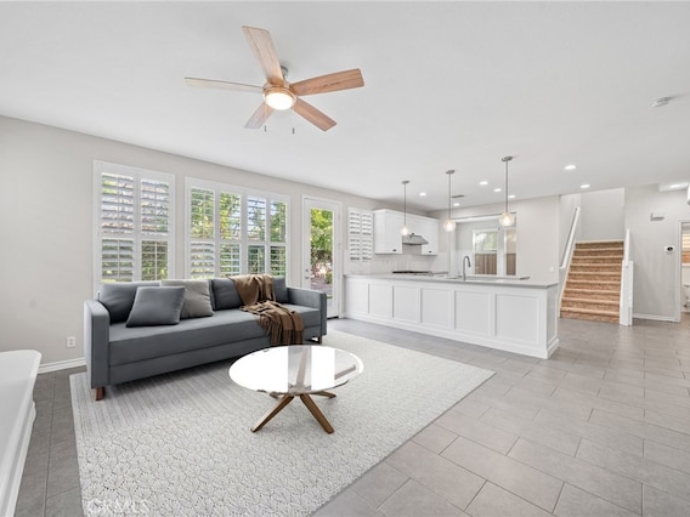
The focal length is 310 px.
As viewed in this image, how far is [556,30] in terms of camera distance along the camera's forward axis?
1.89 m

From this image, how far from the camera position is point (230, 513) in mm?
1451

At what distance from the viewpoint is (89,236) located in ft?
11.2

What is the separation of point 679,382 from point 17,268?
21.4ft

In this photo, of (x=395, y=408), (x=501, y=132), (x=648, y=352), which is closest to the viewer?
(x=395, y=408)

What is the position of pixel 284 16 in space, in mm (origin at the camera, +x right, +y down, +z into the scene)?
(-347, -1386, 1773)

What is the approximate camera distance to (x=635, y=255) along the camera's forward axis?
6.63 metres

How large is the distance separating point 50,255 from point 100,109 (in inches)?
63.6

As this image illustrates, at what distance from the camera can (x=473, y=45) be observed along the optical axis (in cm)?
201

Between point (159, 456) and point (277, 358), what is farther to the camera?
point (277, 358)

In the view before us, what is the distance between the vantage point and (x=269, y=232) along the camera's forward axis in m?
5.04

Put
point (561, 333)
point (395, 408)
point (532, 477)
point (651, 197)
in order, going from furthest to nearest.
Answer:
point (651, 197) > point (561, 333) > point (395, 408) > point (532, 477)

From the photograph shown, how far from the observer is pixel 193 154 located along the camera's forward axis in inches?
159

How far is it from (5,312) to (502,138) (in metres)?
5.44

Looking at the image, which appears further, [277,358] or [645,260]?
[645,260]

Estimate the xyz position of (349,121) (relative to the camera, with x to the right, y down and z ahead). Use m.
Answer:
(0.04, -1.37, 3.12)

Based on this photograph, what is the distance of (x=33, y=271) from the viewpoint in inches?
122

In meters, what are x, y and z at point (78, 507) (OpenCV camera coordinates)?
(-1.28, 1.19, 1.46)

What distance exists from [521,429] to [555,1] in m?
2.61

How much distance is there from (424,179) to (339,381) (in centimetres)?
412

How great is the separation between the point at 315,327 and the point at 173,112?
2873mm

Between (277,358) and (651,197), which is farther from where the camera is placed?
(651,197)

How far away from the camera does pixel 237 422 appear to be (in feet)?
7.29
